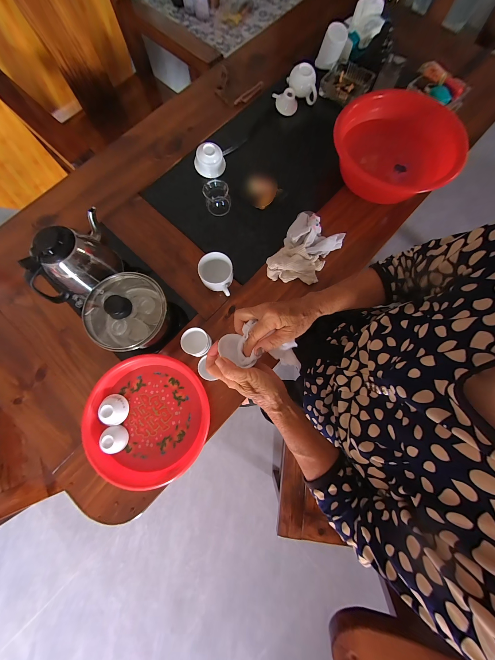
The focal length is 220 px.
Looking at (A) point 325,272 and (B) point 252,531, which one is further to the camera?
(B) point 252,531

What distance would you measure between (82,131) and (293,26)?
3.402 ft

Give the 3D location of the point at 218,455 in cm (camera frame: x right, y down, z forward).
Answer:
(-14.9, 64.1, 112.1)

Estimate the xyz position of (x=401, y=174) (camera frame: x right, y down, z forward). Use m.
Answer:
(0.395, -0.398, 0.564)

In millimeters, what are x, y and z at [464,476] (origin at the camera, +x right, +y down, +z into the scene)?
(172, 115, 174)

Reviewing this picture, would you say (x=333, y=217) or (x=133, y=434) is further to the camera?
(x=333, y=217)

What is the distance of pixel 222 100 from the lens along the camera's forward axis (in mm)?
666

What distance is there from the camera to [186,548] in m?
1.039

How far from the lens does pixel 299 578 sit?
100.5 cm

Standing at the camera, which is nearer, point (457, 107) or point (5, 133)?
point (457, 107)

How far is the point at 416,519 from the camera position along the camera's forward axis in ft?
0.685

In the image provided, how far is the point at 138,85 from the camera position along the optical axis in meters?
1.082

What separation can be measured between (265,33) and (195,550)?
201.0cm

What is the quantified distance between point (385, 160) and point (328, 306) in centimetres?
55.4

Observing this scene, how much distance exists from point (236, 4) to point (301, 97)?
77.8 centimetres

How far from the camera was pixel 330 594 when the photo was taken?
996 millimetres

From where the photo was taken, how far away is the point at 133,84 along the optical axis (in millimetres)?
1085

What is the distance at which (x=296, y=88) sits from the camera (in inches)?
25.09

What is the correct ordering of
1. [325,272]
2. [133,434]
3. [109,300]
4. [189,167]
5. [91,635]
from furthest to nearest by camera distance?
[91,635], [189,167], [325,272], [133,434], [109,300]

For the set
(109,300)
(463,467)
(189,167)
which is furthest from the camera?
(189,167)

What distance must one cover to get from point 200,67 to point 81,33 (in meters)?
0.500

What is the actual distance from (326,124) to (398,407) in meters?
0.853

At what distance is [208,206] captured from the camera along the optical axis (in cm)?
57.8
